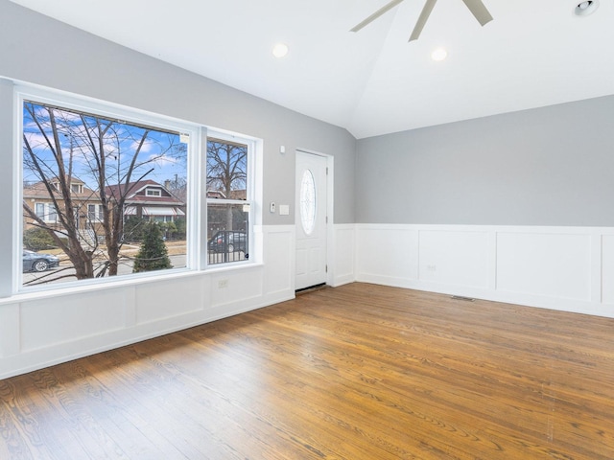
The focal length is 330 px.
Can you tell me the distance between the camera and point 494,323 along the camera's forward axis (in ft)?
12.1

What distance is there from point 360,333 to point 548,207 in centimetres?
310

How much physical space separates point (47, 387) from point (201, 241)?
1848mm

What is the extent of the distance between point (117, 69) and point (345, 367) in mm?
3243

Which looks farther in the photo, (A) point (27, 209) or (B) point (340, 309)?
(B) point (340, 309)

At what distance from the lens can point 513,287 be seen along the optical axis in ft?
14.9

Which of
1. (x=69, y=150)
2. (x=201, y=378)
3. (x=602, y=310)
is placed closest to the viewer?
(x=201, y=378)

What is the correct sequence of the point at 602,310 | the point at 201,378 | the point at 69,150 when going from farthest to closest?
the point at 602,310
the point at 69,150
the point at 201,378

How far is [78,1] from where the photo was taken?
2.48 metres

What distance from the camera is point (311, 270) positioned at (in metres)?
5.36

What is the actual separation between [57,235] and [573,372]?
4.32 meters

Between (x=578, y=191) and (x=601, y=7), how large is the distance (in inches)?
79.9

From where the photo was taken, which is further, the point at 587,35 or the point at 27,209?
the point at 587,35

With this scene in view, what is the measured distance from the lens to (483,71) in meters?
3.94

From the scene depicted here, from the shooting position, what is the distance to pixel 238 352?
2855 mm

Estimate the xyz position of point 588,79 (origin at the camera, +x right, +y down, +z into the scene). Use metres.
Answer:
(3.24, -1.74, 3.75)

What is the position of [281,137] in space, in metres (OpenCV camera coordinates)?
(-0.35, -1.28, 4.52)

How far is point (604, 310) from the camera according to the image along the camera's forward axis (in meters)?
3.95

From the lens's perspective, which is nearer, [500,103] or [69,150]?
[69,150]

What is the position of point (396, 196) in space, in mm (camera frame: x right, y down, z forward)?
(1539, -568, 5598)

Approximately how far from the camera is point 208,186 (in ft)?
12.6

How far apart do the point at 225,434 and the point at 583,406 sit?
220 cm

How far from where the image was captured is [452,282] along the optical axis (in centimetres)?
503
